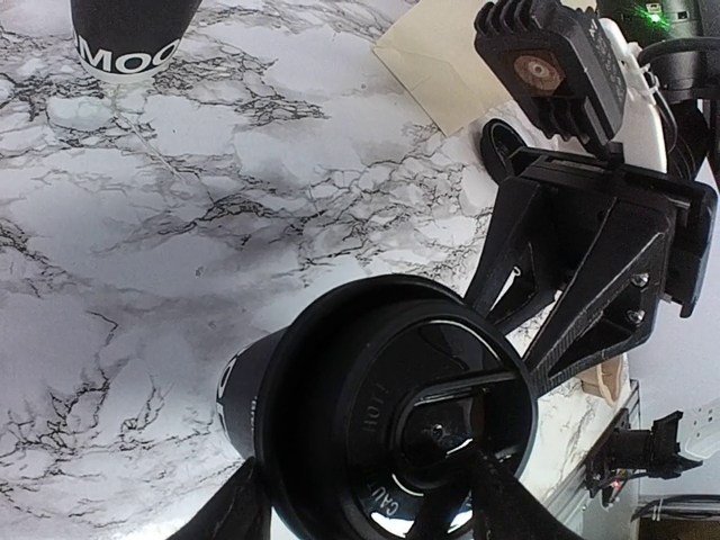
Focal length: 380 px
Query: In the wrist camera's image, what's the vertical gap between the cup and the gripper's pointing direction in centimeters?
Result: up 13.6
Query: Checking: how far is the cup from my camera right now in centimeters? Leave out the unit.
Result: 13.2
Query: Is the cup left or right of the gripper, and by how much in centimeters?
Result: left 11.7
